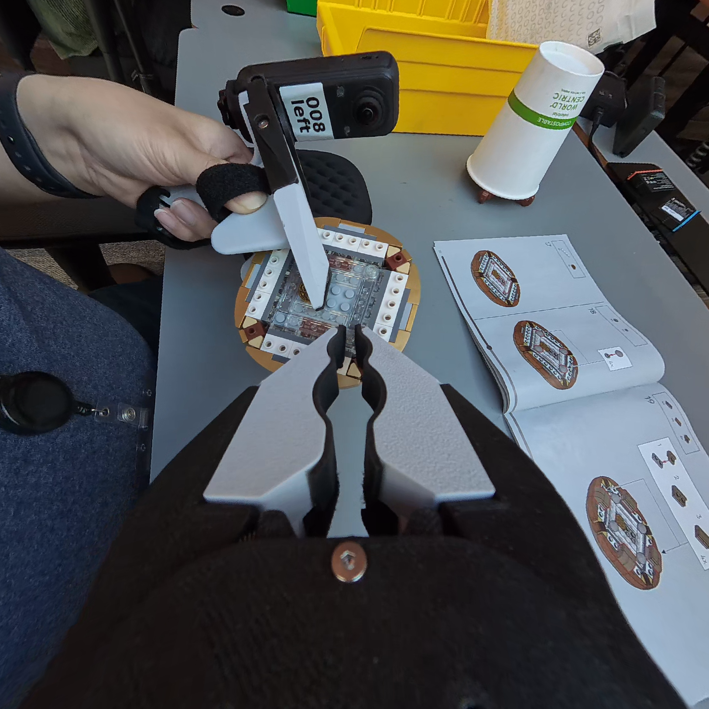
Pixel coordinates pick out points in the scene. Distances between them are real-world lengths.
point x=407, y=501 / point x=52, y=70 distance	1.61 m
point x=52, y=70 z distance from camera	0.95 m
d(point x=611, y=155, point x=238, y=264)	0.58 m
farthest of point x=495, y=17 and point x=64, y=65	Point x=64, y=65
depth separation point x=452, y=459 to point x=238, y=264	0.20 m
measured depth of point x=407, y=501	0.07 m
